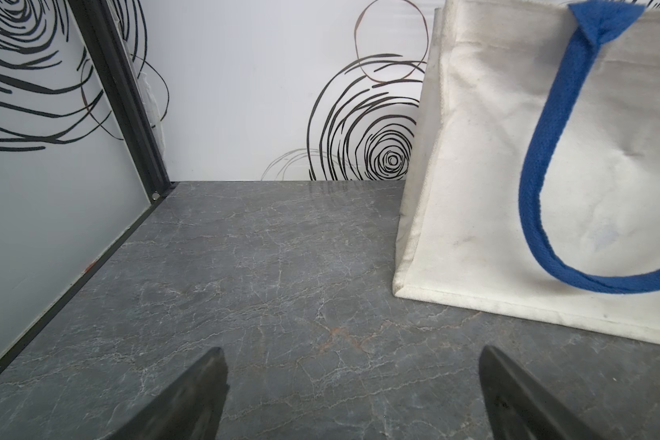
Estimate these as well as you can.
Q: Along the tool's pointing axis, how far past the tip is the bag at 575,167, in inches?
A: 5.1 inches along the approach axis.
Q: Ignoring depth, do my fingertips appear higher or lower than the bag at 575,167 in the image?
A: In the image, the fingertips appear lower than the bag at 575,167.
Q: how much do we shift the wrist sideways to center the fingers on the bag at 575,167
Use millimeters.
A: Just about 169 millimeters to the right.
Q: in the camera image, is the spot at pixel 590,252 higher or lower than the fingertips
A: The spot at pixel 590,252 is higher in the camera image.
